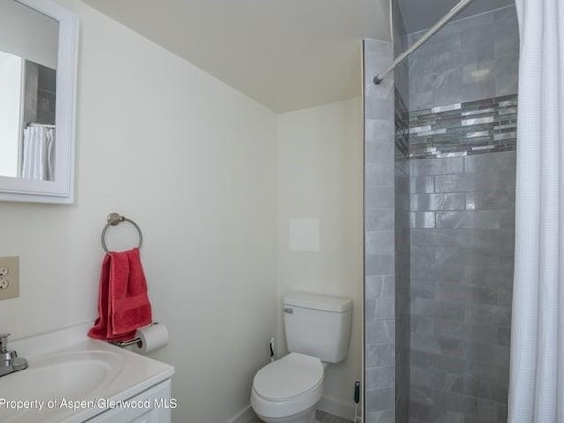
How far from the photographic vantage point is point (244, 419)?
204 centimetres

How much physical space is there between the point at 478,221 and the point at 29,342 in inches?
83.1

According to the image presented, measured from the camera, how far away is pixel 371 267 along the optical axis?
1542 mm

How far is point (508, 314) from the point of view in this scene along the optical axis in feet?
5.40

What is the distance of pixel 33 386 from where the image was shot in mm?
919

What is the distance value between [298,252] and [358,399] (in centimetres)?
103

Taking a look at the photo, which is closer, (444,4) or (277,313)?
(444,4)

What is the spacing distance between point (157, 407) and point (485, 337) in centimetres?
168

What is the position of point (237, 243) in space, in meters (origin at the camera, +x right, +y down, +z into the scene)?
(-0.30, 0.21, 2.04)

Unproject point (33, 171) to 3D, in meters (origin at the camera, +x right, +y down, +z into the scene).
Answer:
(-0.85, -0.14, 1.03)

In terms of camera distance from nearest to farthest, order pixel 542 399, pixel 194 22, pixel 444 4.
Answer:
pixel 542 399 < pixel 194 22 < pixel 444 4

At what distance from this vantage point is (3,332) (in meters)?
0.98

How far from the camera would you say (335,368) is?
7.29ft

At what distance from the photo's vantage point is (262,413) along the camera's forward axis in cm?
157

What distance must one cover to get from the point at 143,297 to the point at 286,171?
4.97ft

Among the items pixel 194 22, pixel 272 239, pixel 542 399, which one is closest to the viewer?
pixel 542 399

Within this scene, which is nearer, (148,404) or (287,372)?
(148,404)

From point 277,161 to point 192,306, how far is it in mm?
1317

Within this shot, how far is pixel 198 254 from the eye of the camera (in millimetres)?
1745

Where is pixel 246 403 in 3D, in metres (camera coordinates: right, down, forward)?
(-0.24, 1.30, 2.08)

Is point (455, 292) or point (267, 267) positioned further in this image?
point (267, 267)

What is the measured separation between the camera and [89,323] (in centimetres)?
121

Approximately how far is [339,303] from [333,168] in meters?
0.95
